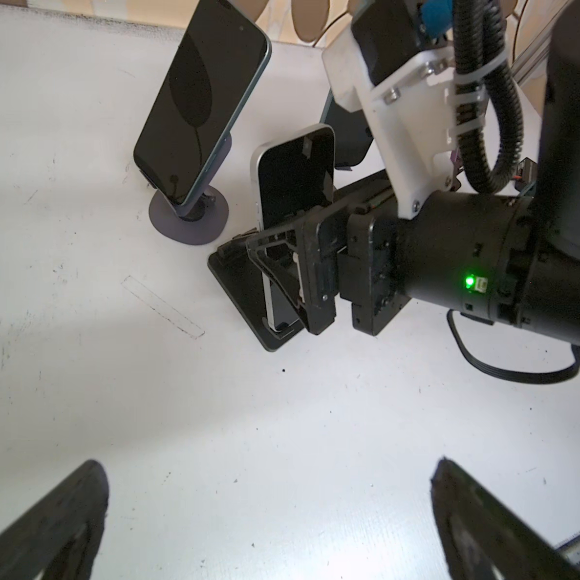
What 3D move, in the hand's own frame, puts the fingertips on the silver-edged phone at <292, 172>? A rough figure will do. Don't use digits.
right by one inch, up by two inches, forward by seven inches
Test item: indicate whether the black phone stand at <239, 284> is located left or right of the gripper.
left
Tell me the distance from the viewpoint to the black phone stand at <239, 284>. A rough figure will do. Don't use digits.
thirteen inches
